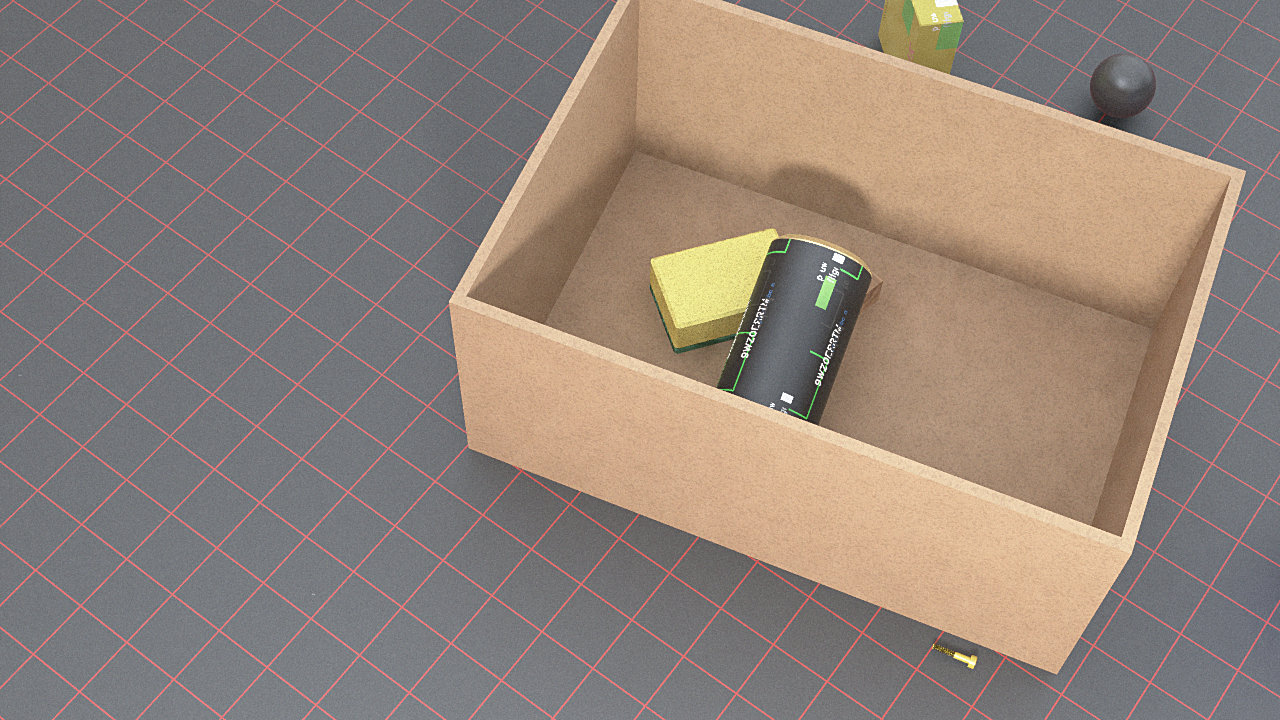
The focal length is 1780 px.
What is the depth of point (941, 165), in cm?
111.2
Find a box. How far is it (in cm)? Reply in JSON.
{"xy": [922, 31], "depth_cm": 118.4}
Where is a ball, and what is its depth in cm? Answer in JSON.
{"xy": [1123, 85], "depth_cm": 121.9}
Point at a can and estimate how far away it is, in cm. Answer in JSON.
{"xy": [796, 326], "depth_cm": 105.9}
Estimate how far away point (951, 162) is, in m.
1.106
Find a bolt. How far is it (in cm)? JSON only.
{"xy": [957, 655], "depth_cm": 104.2}
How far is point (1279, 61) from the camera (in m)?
1.284
